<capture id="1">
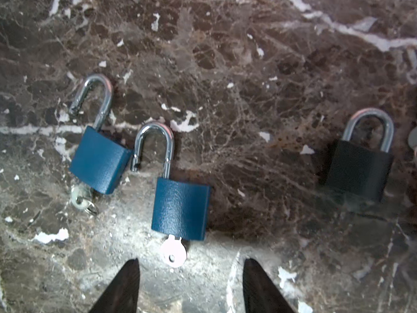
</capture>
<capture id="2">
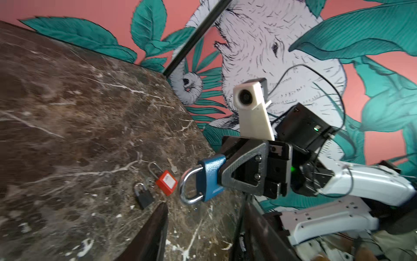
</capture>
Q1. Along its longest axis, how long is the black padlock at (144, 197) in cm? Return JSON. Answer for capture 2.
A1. {"value_cm": 5.3}

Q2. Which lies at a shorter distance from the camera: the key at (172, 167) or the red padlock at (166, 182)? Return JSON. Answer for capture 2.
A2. {"value": "red padlock"}

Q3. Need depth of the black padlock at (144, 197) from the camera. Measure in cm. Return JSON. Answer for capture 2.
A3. {"value_cm": 30.9}

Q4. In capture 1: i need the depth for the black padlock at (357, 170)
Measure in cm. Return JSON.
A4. {"value_cm": 12.3}

